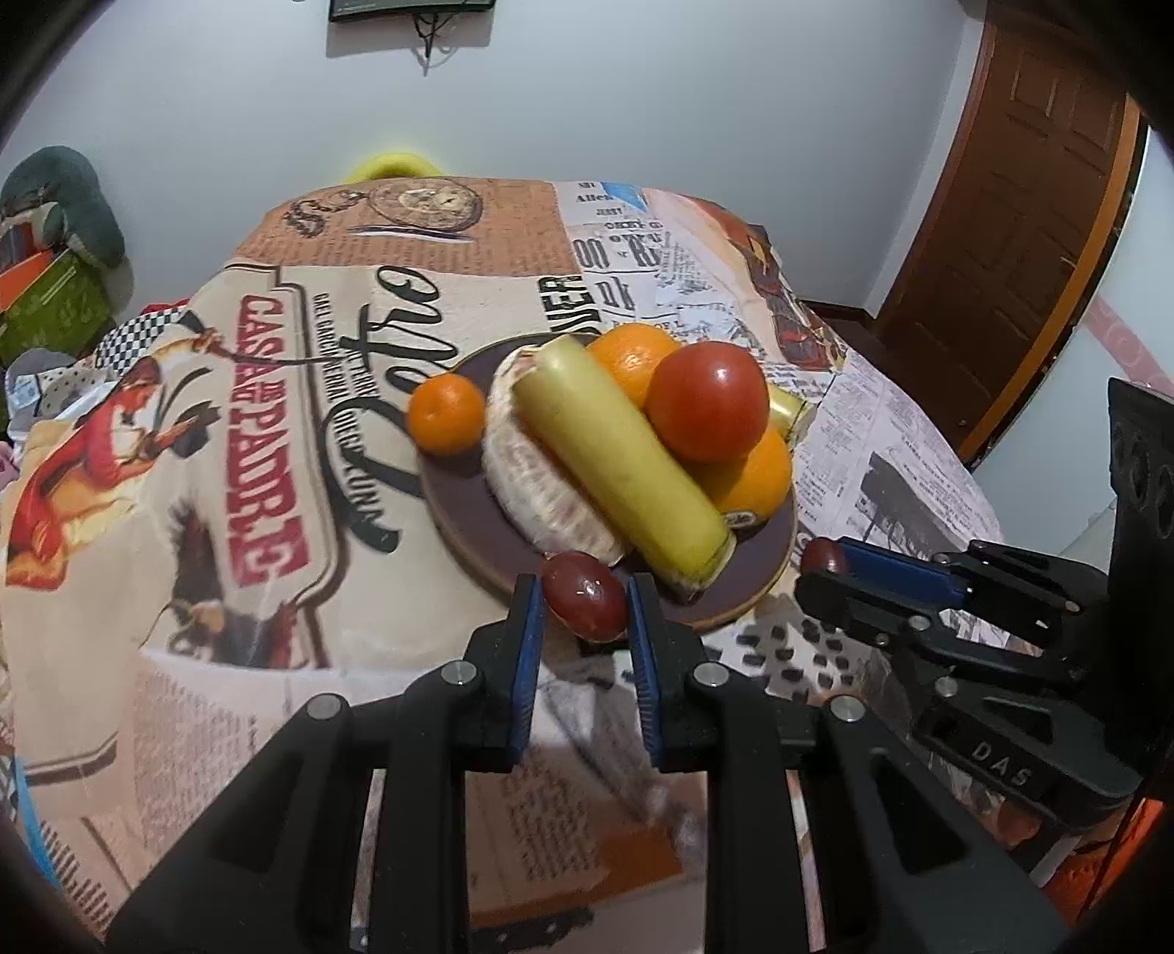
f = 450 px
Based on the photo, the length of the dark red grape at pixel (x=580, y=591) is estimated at 0.028 m.
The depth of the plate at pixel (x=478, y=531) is 0.168 m.
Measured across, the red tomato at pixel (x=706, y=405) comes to 0.045 m.
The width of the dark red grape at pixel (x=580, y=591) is 0.018 m.
